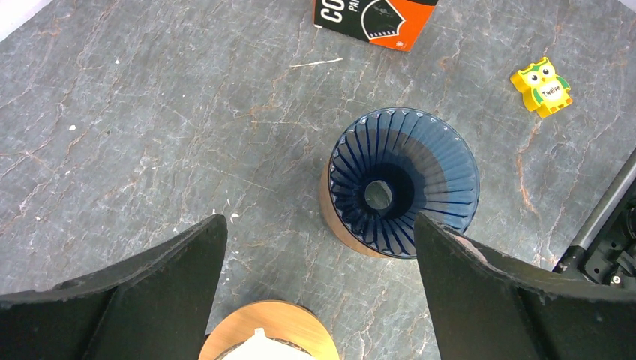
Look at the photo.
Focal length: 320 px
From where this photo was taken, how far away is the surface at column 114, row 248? 36.6 cm
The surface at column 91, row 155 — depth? 38.4 cm
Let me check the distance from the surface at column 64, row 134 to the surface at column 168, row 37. 17.3 cm
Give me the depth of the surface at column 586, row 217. 40.3 cm
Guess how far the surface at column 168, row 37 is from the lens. 41.6 cm
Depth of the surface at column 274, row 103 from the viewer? 40.8 cm
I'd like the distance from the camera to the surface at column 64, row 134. 38.7 cm
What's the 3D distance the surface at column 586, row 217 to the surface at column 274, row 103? 41.8 cm
